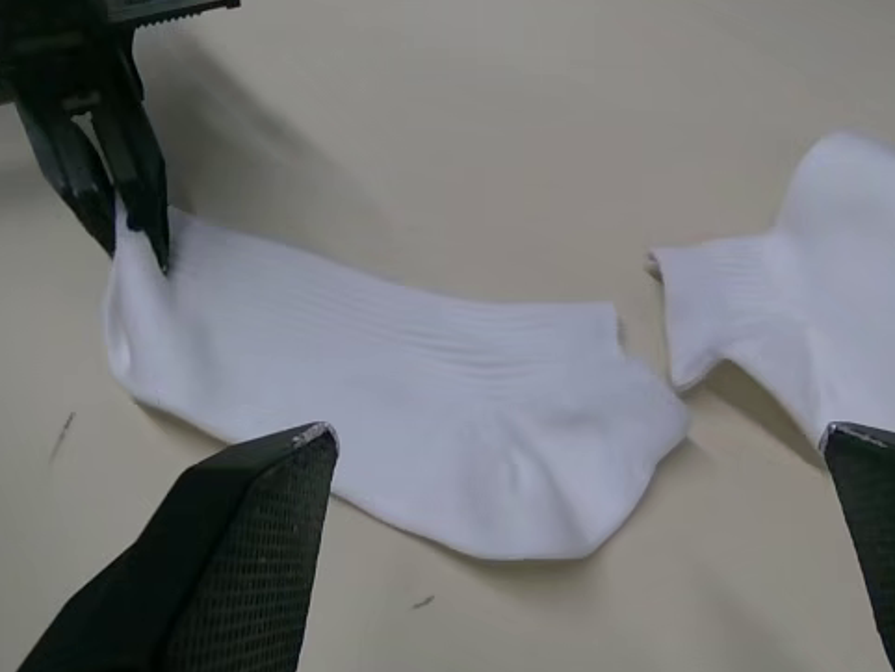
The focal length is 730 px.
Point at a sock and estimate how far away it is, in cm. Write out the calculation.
Location: (500, 429)
Opposite edges: (106, 336), (661, 456)
Size in the image = √((661 − 106)² + (456 − 336)²) = 568 px
Physical size ≈ 17.2 cm
Depth = focal length × physical size / size in the image = 730 × 17.2 / 568 = 22.1 cm
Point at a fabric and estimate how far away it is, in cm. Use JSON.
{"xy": [847, 309], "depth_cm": 24.7}
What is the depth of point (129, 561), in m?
0.064
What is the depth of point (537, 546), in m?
0.189
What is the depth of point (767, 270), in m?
0.258
